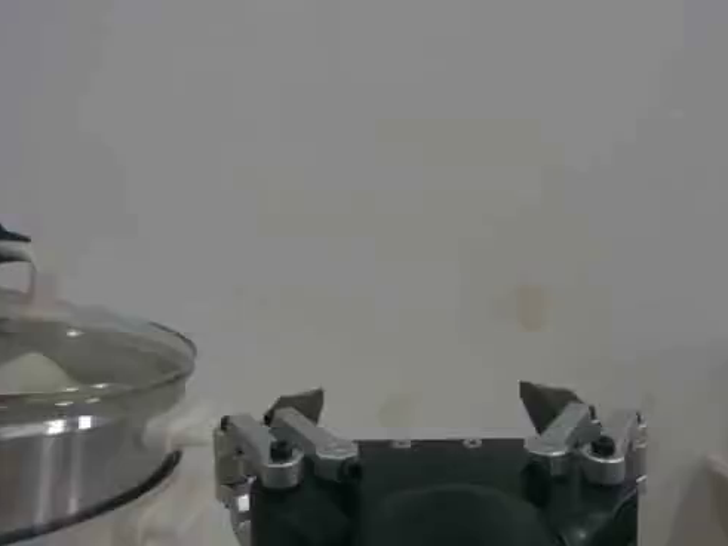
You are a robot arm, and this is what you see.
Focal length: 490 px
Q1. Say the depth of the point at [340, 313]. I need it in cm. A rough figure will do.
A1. 69 cm

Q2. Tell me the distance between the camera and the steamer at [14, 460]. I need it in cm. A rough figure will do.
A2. 26 cm

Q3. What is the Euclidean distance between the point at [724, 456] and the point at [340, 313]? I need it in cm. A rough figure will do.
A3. 58 cm

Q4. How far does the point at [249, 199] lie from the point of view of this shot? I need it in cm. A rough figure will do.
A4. 70 cm

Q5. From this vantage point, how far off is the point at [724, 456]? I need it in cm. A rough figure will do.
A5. 64 cm

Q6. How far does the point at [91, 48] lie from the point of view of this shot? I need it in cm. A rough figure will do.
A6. 71 cm

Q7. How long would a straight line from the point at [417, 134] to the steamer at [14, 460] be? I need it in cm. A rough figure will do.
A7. 57 cm

